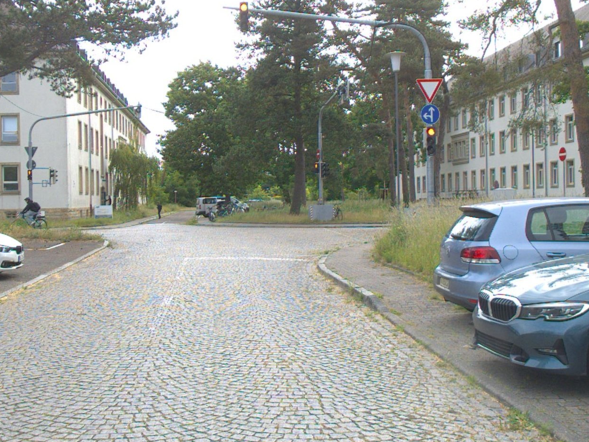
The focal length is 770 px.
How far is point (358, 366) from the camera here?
722 centimetres

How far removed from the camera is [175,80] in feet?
215

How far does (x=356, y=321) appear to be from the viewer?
10025 millimetres

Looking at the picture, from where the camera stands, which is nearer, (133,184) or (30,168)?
(30,168)

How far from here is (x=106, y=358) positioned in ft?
24.5

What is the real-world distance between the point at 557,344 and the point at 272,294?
680 cm

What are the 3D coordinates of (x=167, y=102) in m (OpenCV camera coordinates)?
(-10.90, -9.70, 64.88)

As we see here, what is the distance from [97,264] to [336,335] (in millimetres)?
11908

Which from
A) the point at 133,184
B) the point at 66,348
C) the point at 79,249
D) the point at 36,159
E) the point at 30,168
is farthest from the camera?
the point at 133,184

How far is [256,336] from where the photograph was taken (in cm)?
868

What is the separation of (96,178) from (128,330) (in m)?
61.4

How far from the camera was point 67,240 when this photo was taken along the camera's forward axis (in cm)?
2782

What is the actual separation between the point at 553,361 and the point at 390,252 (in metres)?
10.6

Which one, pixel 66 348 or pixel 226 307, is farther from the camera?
pixel 226 307

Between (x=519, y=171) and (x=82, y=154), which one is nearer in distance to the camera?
(x=82, y=154)

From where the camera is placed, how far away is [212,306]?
11145mm

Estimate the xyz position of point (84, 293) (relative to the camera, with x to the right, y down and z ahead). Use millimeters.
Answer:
(-3595, 1187, 12990)

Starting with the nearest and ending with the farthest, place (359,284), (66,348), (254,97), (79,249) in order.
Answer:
(66,348) < (359,284) < (79,249) < (254,97)

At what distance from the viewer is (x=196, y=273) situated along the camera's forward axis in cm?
1610

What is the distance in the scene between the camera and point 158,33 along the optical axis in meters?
28.4

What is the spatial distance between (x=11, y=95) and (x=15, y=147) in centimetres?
366

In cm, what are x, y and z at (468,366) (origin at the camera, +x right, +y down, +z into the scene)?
(162, 129, 734)

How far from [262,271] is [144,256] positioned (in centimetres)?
596
